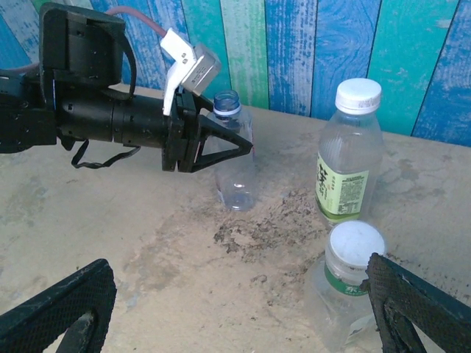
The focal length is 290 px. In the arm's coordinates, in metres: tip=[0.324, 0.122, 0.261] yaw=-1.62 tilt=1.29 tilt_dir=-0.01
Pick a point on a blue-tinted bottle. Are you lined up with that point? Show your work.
Blue-tinted bottle: at (236, 182)
Where the gripper would land if lowered vertically: below the picture
Offset right in the picture ≈ -0.032 m
Offset up in the picture ≈ 0.236 m
Picture right, in the arm's axes = (cos(yaw), sin(yaw)) = (cos(-1.62), sin(-1.62)) = (-0.049, -0.999)
Picture up, in the arm's axes = (-sin(yaw), cos(yaw)) = (0.999, -0.049)
Move = offset right * picture right + offset up * picture up = -0.032 * (-0.049, -0.999) + 0.236 * (0.999, -0.049) = (0.237, 0.020) m
Target = tip + move = (0.324, 0.122) + (0.237, 0.020) = (0.561, 0.142) m
Length of the move = sqrt(0.237^2 + 0.020^2) = 0.238 m
Lined up (within 0.02 m)? 0.238 >= 0.02, so no
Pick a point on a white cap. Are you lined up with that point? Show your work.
White cap: at (358, 95)
Where the gripper would land if lowered vertically: below the picture
Offset right in the picture ≈ 0.103 m
Offset up in the picture ≈ 0.195 m
Picture right, in the arm's axes = (cos(yaw), sin(yaw)) = (cos(-1.62), sin(-1.62)) = (-0.049, -0.999)
Picture up, in the arm's axes = (-sin(yaw), cos(yaw)) = (0.999, -0.049)
Move = offset right * picture right + offset up * picture up = 0.103 * (-0.049, -0.999) + 0.195 * (0.999, -0.049) = (0.190, -0.112) m
Target = tip + move = (0.324, 0.122) + (0.190, -0.112) = (0.514, 0.010) m
Length of the move = sqrt(0.190^2 + (-0.112)^2) = 0.221 m
Lined up (within 0.02 m)? 0.221 >= 0.02, so no
